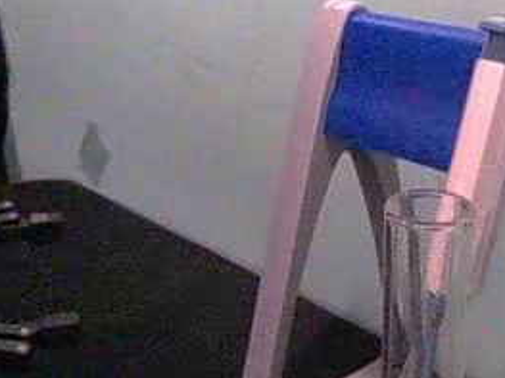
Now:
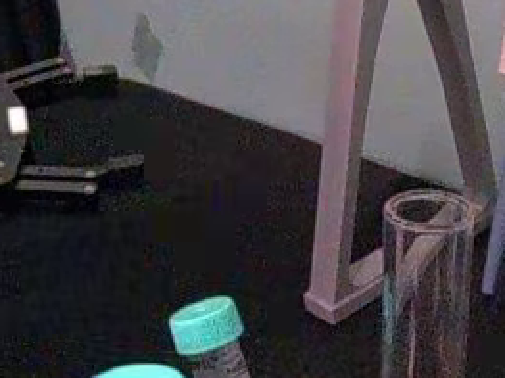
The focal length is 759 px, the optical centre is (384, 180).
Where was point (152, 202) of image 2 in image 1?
[82, 328]
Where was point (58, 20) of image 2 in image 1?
[8, 119]
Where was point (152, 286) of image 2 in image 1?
out of view
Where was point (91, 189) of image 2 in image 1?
[23, 348]
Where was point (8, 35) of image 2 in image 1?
out of view
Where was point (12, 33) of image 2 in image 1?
out of view
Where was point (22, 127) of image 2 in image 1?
out of view
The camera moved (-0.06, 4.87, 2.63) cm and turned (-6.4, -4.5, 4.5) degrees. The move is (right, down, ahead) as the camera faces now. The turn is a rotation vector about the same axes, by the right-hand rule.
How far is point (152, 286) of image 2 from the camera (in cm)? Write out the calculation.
In image 1: out of view, so can't triangulate
Depth by eye: about 48.4 cm
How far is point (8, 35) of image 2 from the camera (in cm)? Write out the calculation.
In image 1: out of view, so can't triangulate
Depth by eye: about 94.4 cm
